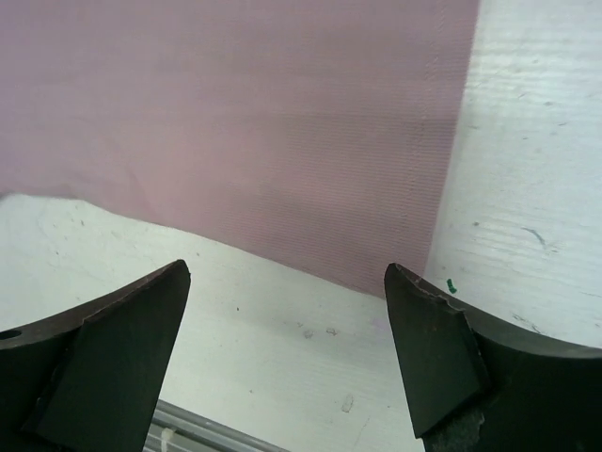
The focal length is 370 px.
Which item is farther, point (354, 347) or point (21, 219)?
point (21, 219)

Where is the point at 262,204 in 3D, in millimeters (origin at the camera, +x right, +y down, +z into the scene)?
(-22, -15, 210)

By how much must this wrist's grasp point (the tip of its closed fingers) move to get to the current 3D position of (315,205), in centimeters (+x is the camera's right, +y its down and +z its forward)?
(1.4, -3.1, 5.1)

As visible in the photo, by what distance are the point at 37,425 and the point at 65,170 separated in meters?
0.232

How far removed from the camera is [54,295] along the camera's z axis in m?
0.296

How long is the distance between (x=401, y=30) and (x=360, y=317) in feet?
0.483

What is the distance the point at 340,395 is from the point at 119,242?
7.10 inches

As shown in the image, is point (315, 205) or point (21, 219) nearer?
point (315, 205)

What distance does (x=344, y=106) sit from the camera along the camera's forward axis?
0.180 meters

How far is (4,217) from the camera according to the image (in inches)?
11.37

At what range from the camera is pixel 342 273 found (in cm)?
20.6

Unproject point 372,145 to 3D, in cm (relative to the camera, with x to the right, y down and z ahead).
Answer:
(3.5, -4.2, 18.1)

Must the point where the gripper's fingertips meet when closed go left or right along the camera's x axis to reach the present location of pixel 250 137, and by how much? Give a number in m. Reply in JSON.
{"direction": "left", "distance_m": 0.021}

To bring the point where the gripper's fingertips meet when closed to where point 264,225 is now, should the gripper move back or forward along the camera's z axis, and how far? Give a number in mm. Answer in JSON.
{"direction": "forward", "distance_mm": 64}

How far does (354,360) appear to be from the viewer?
0.724 ft

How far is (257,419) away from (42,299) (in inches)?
8.01

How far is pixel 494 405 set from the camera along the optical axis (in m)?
0.067

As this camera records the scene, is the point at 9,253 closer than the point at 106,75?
No

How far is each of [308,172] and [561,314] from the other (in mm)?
142

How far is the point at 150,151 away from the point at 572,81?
0.713 ft

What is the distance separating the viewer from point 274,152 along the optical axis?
19.9 centimetres

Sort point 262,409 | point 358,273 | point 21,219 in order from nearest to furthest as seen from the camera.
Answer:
1. point 358,273
2. point 262,409
3. point 21,219

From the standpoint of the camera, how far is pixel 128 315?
98 mm

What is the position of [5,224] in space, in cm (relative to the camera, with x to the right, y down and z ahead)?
(-23.6, -0.6, 29.1)

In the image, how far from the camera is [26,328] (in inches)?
3.26

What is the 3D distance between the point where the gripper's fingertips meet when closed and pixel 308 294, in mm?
72

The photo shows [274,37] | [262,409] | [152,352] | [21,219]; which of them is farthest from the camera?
[21,219]
